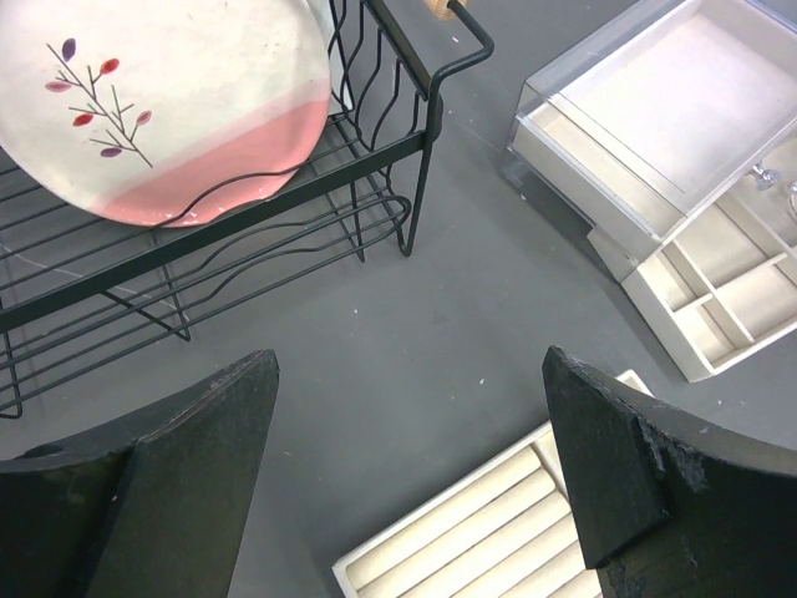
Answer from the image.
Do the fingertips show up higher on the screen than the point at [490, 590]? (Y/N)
Y.

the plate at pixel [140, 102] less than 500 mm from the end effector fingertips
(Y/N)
Y.

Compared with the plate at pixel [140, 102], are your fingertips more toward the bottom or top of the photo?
Bottom.

